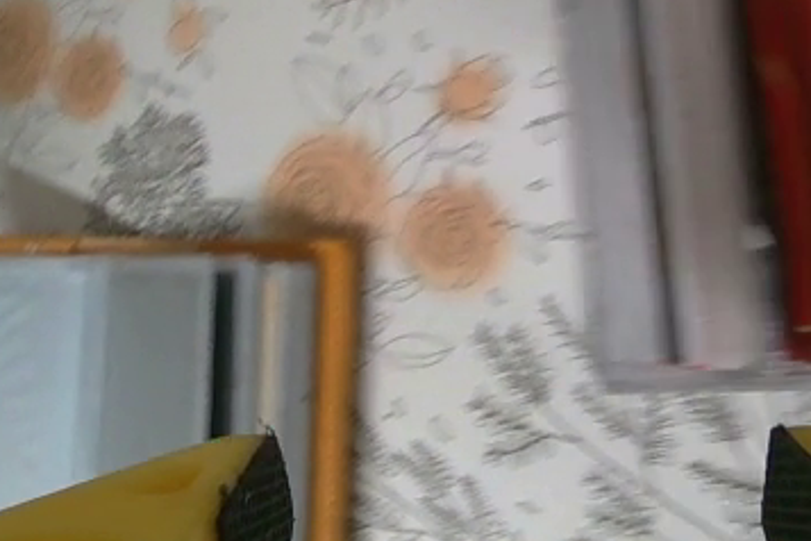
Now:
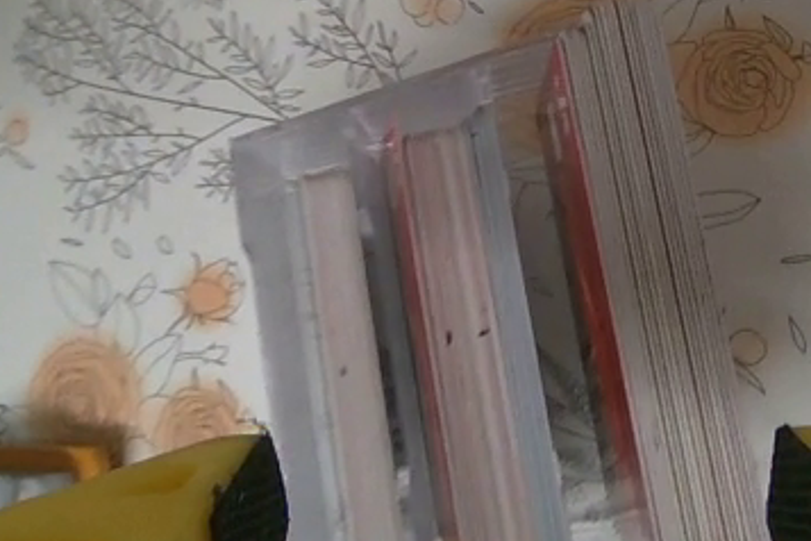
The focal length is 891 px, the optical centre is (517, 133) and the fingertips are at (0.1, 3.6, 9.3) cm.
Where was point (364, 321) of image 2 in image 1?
[718, 61]
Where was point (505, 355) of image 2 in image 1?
out of view
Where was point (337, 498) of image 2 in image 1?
[677, 252]
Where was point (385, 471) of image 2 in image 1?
[734, 224]
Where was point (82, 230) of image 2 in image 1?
[331, 27]
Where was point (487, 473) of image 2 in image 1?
out of view
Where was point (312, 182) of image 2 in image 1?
out of view
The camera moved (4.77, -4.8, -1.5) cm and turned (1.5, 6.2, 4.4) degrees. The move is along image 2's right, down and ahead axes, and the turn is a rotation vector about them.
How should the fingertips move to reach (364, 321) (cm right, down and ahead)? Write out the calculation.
Same point in image 1: (718, 61)
Lens distortion: small
Without the rotation = (718, 61) rotated by (-1.5, -6.2, -4.4) degrees = (613, 74)
Disparity in x = 613 - 364 = 249 px
Pixels from centre = 613 - 517 = 96 px
Depth = (focal length * move right - pixels from centre * move ahead) / disparity = (891 * 4.77 - 96 * (-1.5)) / 249 = (4250.07 - (-144)) / 249 = 4394.07 / 249 = 17.6 cm
Right of the camera = (x - centre x) * depth / focal length = (364 - 517) * 17.6 / 891 = -3.0 cm
Down from the camera = (y - centre y) * depth / focal length = (321 - 133) * 17.6 / 891 = 3.7 cm
From the fingertips = (right, down, depth) - fingertips = (-3.0, 3.7, 17.6) - (0.1, 3.6, 9.3) = (-3.1, 0.1, 8.3) cm
Is that point where the fingertips would close? no
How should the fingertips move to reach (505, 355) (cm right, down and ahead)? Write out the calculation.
Same point in image 1: out of view, so can't triangulate
Estimated depth: about 15.1 cm
Right of the camera = (x - centre x) * depth / focal length = (505 - 517) * 15.1 / 891 = -0.2 cm
Down from the camera = (y - centre y) * depth / focal length = (355 - 133) * 15.1 / 891 = 3.8 cm
From the fingertips = (right, down, depth) - fingertips = (-0.2, 3.8, 15.1) - (0.1, 3.6, 9.3) = (-0.3, 0.2, 5.8) cm
Is that point where the fingertips would close? no
